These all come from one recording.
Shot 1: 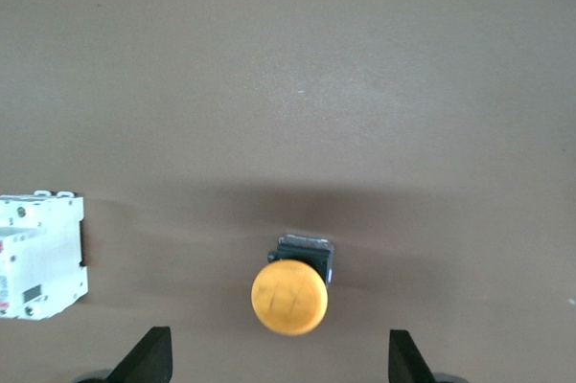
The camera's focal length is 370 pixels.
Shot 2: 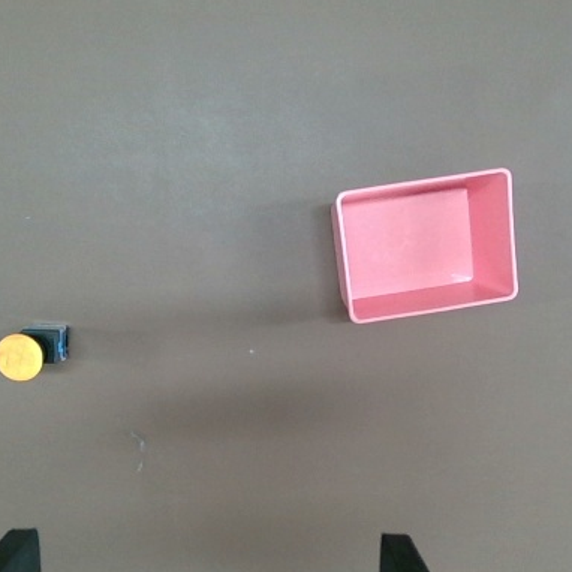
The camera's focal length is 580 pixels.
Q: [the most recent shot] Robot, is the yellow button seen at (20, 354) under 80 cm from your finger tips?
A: Yes
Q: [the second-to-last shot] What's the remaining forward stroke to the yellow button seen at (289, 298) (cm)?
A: 2.4 cm
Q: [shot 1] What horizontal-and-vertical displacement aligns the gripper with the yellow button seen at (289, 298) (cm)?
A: 0.2 cm to the right and 1.0 cm up
